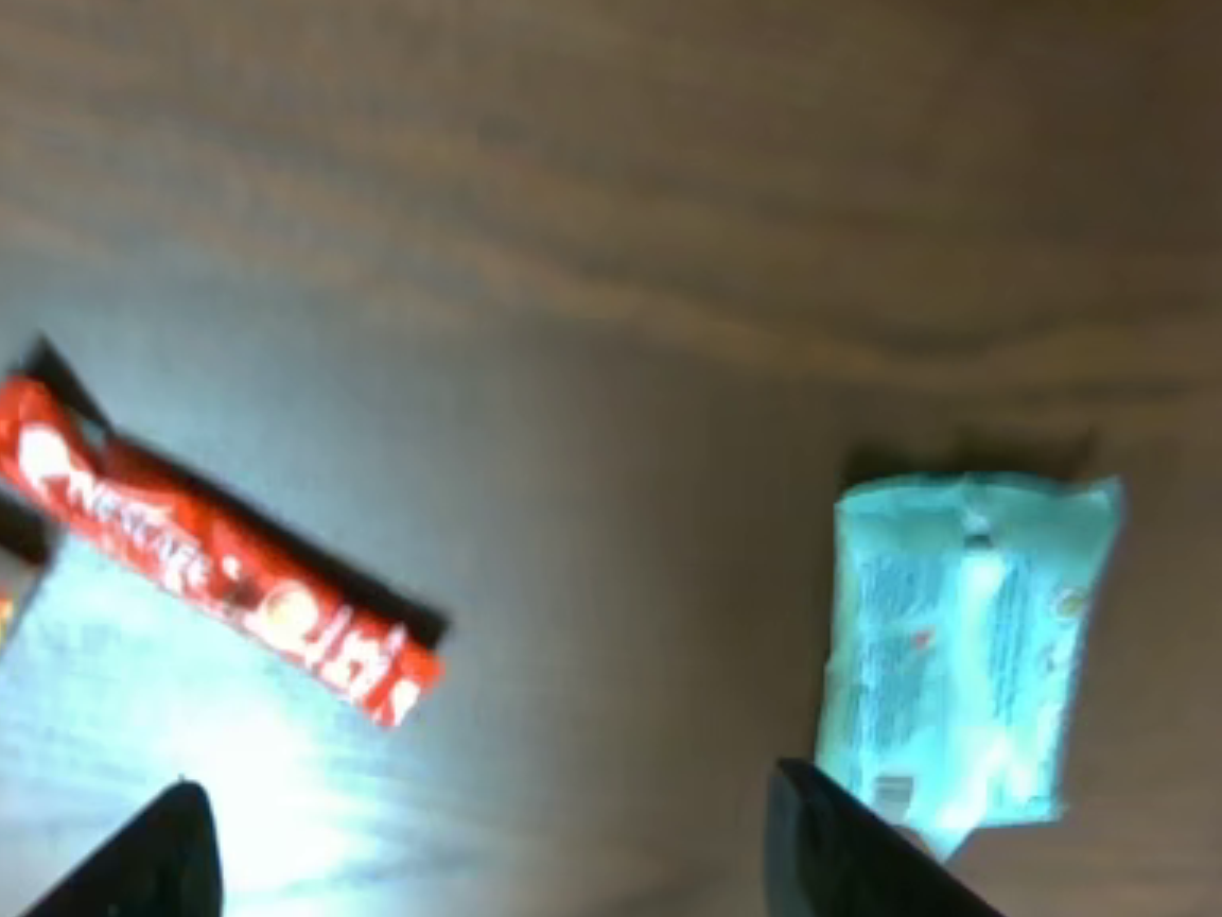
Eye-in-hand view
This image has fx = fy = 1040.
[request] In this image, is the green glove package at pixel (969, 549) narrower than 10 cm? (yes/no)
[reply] Yes.
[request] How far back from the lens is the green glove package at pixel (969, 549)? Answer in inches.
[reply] 11.7 in.
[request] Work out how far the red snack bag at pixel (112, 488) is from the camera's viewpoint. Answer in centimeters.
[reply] 29.8 cm.
